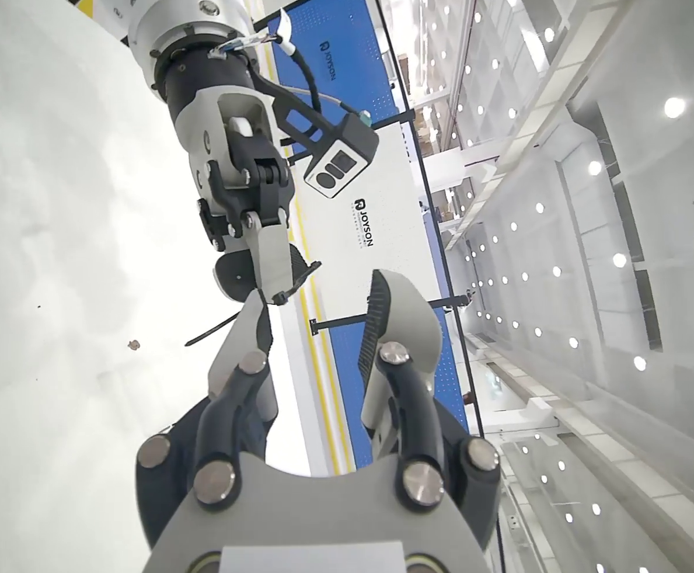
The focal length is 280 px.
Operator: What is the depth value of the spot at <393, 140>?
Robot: Estimated at 163.1 centimeters.
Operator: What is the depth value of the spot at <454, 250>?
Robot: Estimated at 619.7 centimeters.
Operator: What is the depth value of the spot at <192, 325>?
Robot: Estimated at 38.9 centimeters.
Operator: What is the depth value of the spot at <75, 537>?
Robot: Estimated at 21.7 centimeters.
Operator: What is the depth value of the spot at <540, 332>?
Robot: Estimated at 497.7 centimeters.
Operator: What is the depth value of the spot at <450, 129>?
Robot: Estimated at 523.6 centimeters.
